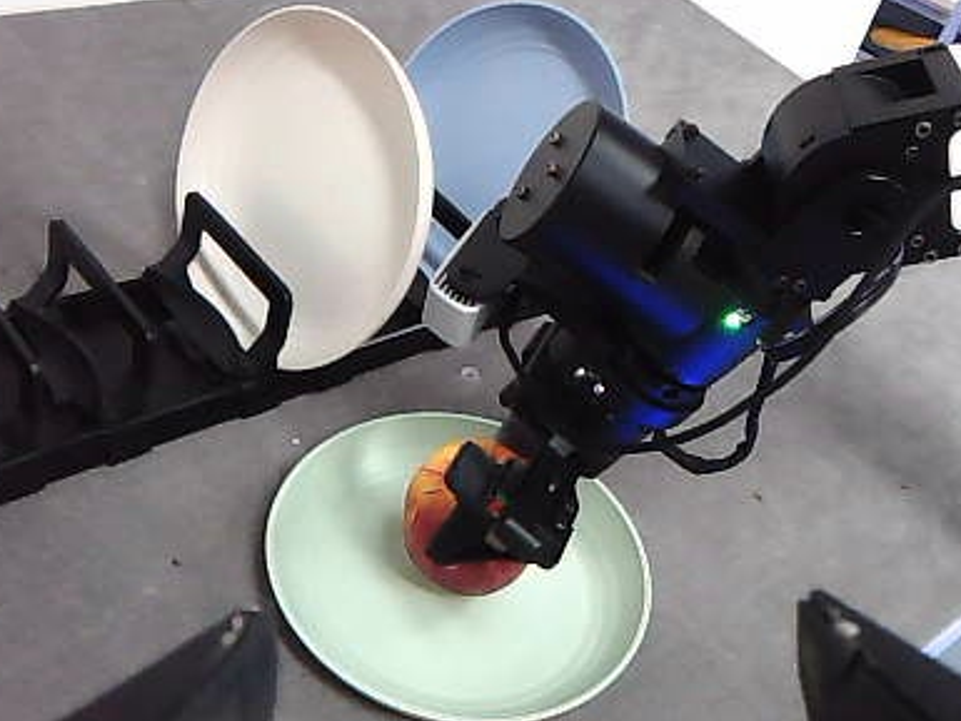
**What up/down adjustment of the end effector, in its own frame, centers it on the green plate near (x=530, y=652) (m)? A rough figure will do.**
You'd move 0.24 metres down.

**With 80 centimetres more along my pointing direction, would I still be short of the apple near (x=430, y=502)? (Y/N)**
N

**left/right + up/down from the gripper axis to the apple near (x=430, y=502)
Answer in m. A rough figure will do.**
Move the gripper 0.05 metres to the left and 0.16 metres down.

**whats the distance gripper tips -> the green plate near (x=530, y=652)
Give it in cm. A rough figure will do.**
roughly 45 centimetres

